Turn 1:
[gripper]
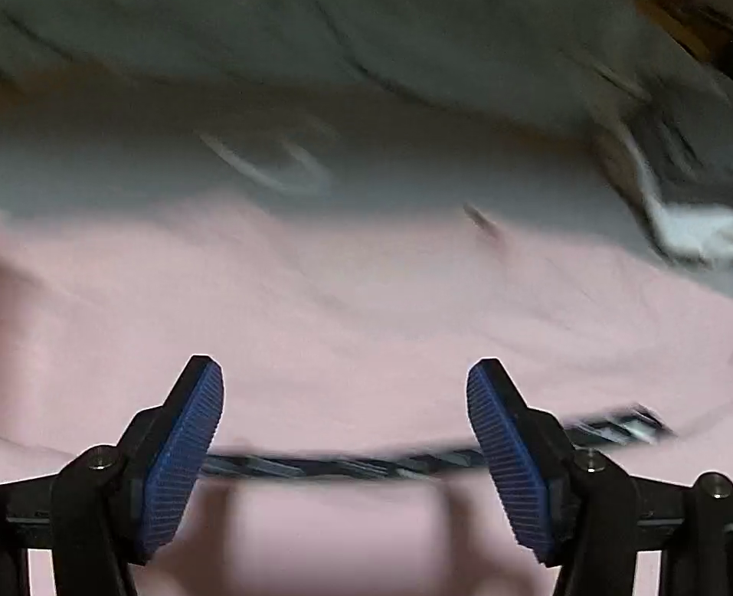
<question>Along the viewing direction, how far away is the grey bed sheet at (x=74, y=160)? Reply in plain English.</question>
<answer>The grey bed sheet at (x=74, y=160) has a depth from the camera of 11.9 in.</answer>
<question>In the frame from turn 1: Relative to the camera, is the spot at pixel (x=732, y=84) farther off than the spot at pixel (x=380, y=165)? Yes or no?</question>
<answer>Yes</answer>
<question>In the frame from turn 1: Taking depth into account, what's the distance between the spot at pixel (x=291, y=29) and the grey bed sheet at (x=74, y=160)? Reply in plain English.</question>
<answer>Between the spot at pixel (x=291, y=29) and the grey bed sheet at (x=74, y=160), the distance is 12.1 in.</answer>
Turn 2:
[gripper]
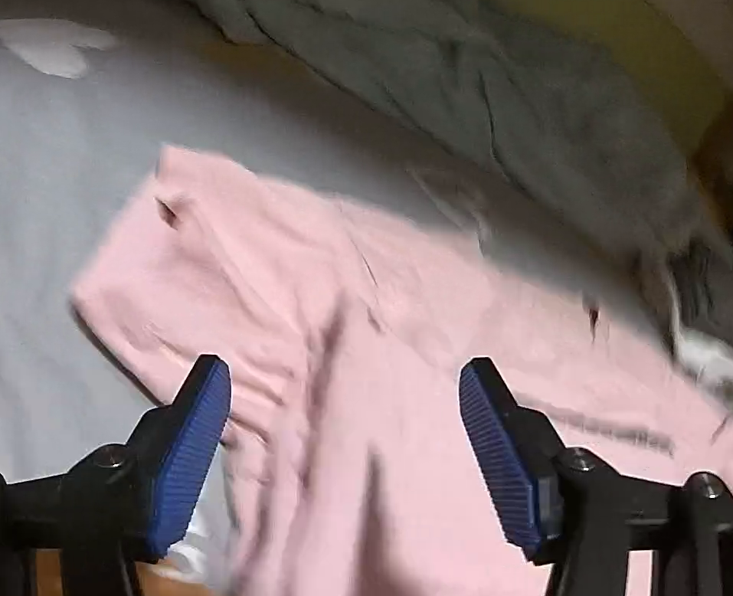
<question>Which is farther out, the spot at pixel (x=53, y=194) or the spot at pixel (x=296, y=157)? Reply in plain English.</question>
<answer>Comparing the spot at pixel (x=53, y=194) with the spot at pixel (x=296, y=157), the object at greater depth is the spot at pixel (x=296, y=157).</answer>
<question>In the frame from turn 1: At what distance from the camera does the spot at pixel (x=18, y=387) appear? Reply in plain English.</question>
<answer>From the lens, the spot at pixel (x=18, y=387) is about 6.4 in away.</answer>
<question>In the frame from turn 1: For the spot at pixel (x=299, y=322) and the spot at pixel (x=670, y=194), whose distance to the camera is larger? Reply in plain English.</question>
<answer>Seen from the camera, of the spot at pixel (x=299, y=322) and the spot at pixel (x=670, y=194) the further one is the spot at pixel (x=670, y=194).</answer>
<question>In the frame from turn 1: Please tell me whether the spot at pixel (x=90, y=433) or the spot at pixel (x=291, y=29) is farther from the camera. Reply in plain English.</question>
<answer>Given the spot at pixel (x=90, y=433) and the spot at pixel (x=291, y=29), the farther one from the lens is the spot at pixel (x=291, y=29).</answer>
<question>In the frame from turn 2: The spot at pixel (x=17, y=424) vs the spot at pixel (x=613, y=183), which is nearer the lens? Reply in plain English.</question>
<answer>Looking at the spot at pixel (x=17, y=424) and the spot at pixel (x=613, y=183), what sits nearer the lens is the spot at pixel (x=17, y=424).</answer>
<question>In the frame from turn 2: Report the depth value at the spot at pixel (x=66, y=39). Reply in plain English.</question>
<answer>The spot at pixel (x=66, y=39) lies at roughly 11.2 in from the camera.</answer>
